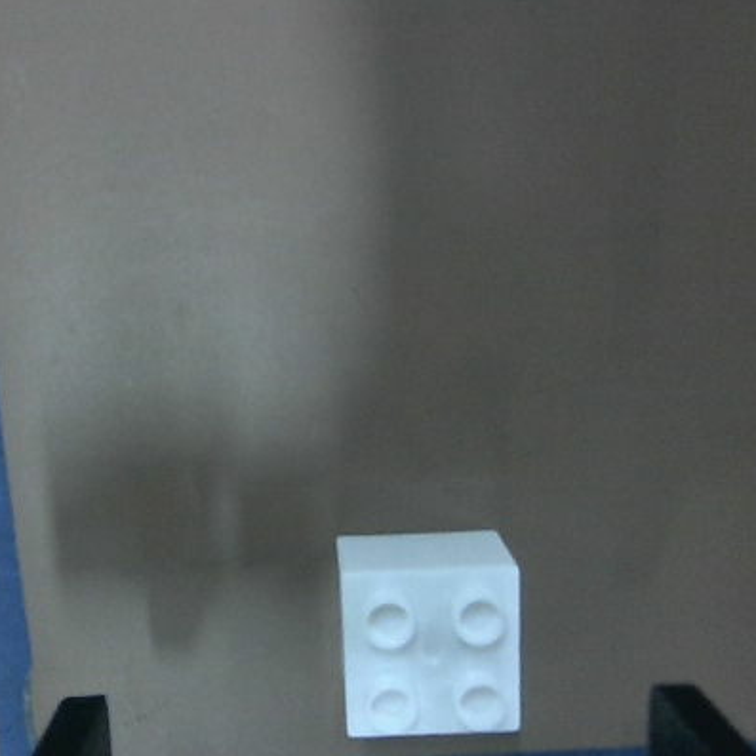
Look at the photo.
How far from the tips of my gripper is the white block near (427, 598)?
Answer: The gap is 1 in.
